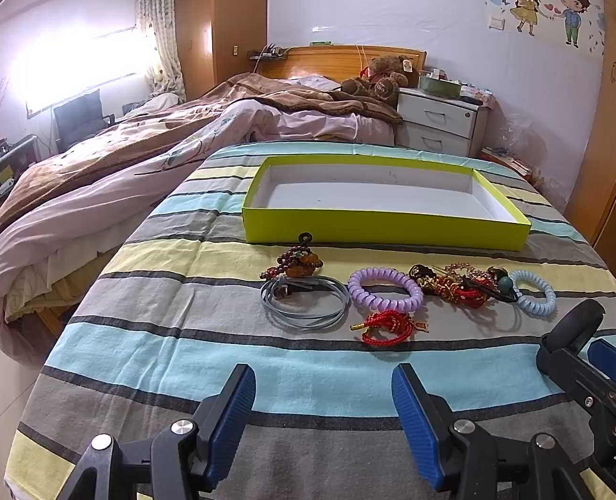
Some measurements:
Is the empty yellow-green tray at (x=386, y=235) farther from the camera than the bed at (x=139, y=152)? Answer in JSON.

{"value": false}

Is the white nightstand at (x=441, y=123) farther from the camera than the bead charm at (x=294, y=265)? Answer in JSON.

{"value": true}

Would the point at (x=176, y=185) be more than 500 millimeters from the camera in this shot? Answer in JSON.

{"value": true}

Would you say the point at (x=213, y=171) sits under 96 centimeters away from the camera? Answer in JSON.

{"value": true}

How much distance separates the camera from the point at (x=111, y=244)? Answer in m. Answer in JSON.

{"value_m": 0.579}

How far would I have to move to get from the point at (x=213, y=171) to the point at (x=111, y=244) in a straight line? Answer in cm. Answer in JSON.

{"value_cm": 37.5}

